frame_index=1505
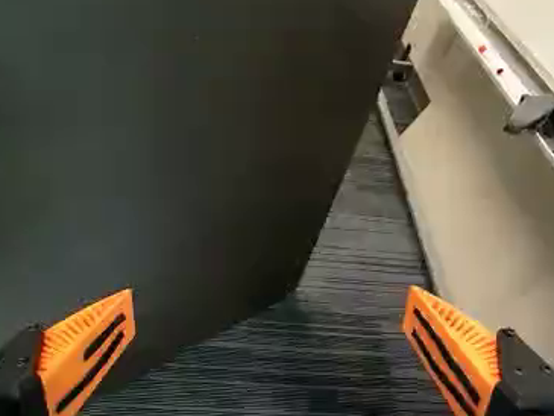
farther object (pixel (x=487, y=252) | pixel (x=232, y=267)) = pixel (x=487, y=252)
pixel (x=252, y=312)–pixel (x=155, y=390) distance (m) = 0.347
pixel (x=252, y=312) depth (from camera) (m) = 1.112
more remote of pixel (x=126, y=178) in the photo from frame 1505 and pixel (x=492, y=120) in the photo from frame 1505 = pixel (x=492, y=120) in the photo from frame 1505
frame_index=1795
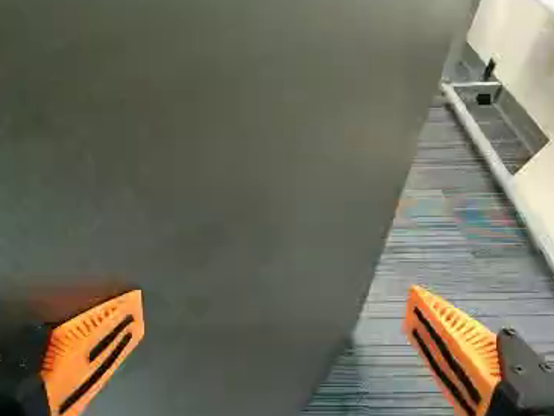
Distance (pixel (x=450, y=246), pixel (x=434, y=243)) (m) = 0.051
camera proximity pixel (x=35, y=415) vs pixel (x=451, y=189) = pixel (x=35, y=415)
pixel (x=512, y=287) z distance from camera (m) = 1.205
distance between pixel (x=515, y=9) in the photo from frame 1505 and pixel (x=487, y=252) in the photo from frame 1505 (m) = 0.671
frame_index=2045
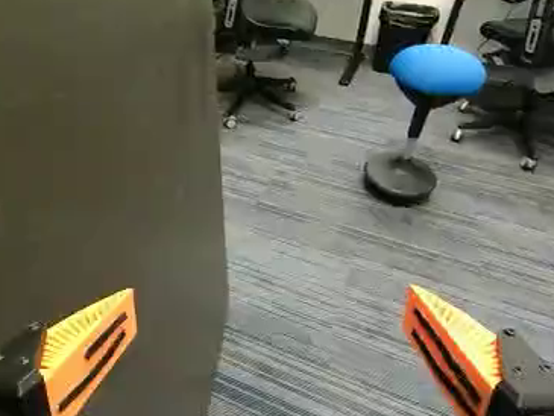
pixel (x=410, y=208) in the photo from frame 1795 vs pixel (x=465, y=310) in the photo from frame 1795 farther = pixel (x=410, y=208) in the photo from frame 1795
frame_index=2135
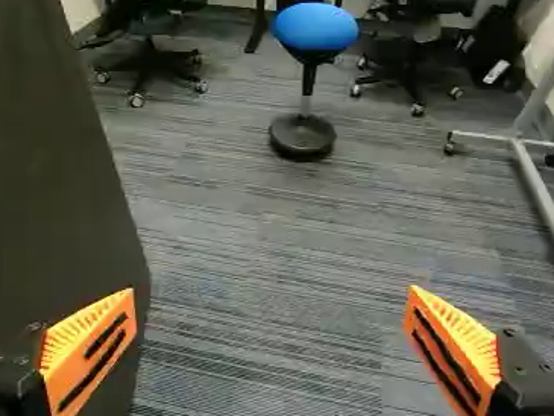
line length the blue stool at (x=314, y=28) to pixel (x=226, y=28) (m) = 1.716
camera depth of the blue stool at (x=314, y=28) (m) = 1.329
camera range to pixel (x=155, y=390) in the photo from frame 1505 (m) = 0.958
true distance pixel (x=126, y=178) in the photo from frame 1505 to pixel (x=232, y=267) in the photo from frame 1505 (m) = 0.406
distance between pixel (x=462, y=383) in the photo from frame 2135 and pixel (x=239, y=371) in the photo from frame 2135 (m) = 1.016
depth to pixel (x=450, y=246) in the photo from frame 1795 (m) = 1.318
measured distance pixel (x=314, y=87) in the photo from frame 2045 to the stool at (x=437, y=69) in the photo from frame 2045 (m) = 1.266
